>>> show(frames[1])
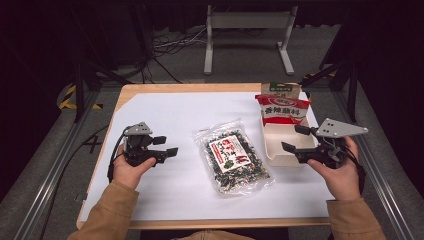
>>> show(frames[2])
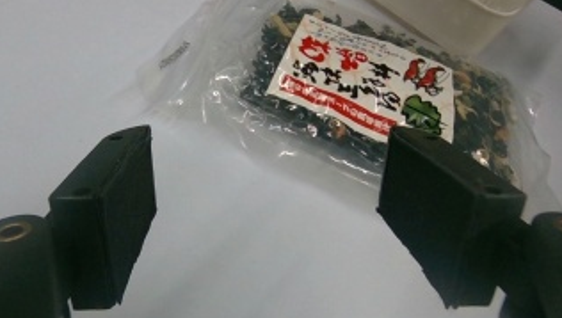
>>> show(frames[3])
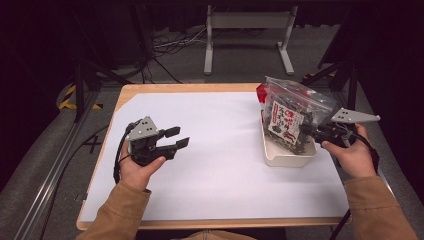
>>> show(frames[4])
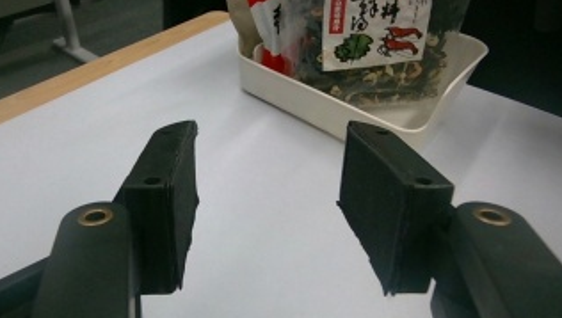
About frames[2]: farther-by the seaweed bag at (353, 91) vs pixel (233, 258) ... 7 centimetres.
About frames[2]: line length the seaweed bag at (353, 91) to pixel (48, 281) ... 23 centimetres.
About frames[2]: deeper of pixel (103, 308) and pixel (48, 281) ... Pixel (103, 308).
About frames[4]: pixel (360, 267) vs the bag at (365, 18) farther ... The bag at (365, 18).
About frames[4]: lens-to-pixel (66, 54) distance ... 180 centimetres.
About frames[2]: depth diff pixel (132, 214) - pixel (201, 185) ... -13 centimetres.
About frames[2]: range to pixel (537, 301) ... 7 centimetres.
